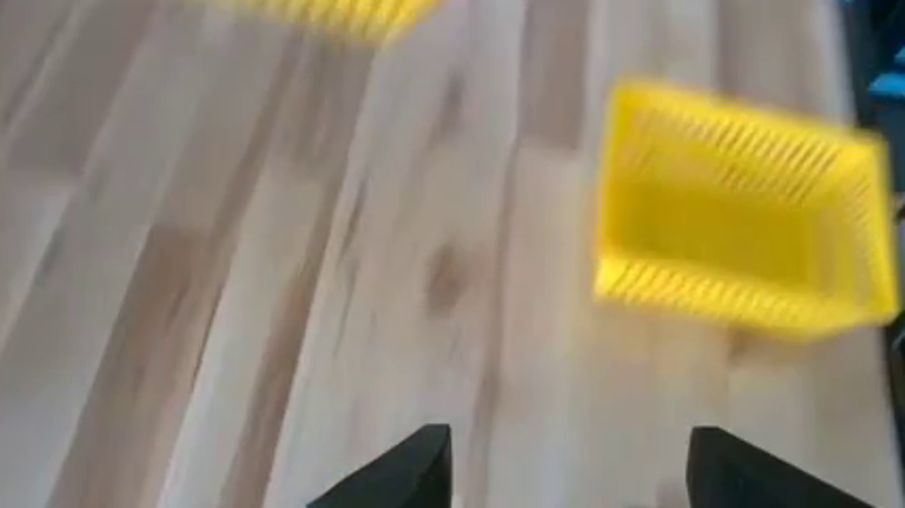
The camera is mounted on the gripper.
Q: Report fingertip-to-yellow basket located at [743, 230] range. Measure in inches.
A: approx. 13.2in
